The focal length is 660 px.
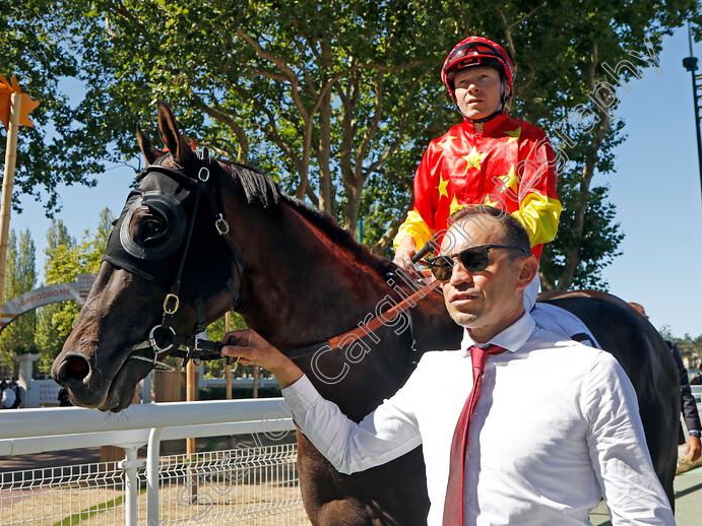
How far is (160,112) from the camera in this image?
204 centimetres

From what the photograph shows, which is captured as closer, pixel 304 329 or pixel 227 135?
pixel 304 329

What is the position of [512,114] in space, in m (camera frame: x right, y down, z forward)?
(3.12, -2.88, 12.83)

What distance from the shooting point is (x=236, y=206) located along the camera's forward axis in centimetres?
219

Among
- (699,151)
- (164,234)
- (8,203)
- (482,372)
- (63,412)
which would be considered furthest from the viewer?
(699,151)

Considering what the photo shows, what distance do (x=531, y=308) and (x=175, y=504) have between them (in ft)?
6.69

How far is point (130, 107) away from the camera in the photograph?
11.8m

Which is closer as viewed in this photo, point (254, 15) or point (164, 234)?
point (164, 234)

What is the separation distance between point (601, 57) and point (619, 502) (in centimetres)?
1211

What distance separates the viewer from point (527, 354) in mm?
1590

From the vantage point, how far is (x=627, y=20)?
40.7 feet

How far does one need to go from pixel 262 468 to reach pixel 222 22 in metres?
9.04

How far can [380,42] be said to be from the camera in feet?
41.6

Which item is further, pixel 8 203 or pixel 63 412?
pixel 8 203

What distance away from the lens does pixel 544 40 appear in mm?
11797

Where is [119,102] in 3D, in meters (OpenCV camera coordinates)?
(-4.48, -3.12, 12.56)

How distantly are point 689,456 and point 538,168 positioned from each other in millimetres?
2347

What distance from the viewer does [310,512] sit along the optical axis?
2194 mm

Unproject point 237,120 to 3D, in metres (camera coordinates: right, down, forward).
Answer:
(-2.60, -3.26, 14.93)

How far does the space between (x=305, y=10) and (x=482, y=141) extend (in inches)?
358

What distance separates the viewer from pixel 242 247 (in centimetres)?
215

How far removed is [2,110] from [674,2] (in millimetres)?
12125

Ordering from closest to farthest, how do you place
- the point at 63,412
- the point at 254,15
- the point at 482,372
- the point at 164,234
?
the point at 482,372, the point at 164,234, the point at 63,412, the point at 254,15
